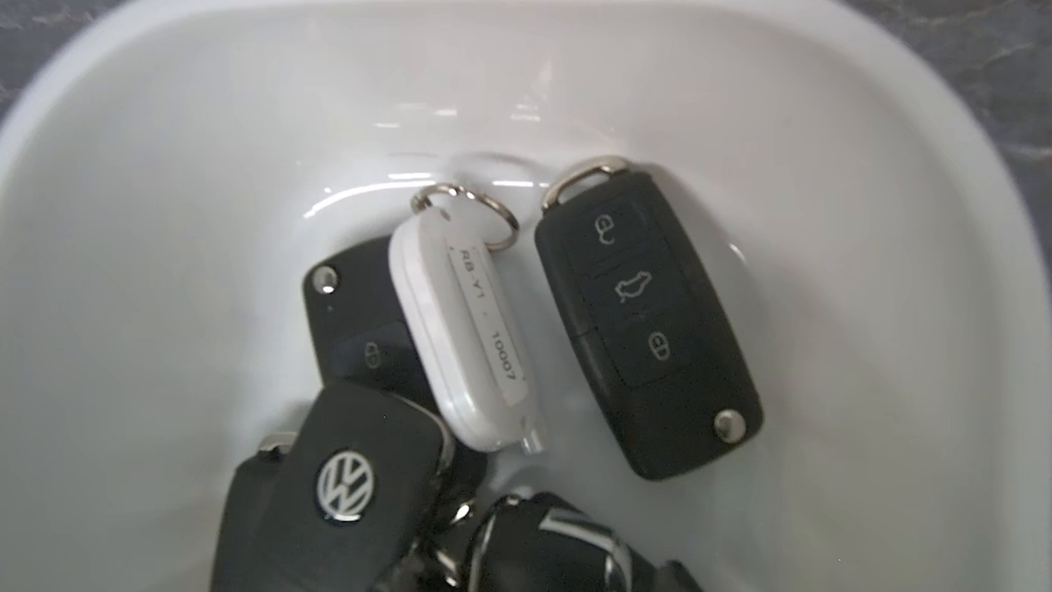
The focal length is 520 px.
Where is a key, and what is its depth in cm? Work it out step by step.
Location: (651, 324)
Edges: (577, 359), (716, 292)
Size in the image = √((716 - 577)² + (359 - 292)²) = 154 px
Physical size ≈ 3.4 cm
Distance = focal length × physical size / size in the image = 520 × 3.4 / 154 = 11.5 cm
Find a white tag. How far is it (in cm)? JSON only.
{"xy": [458, 330], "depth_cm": 11.0}
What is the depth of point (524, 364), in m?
0.126
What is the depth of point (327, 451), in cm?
10.6
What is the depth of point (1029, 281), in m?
0.061
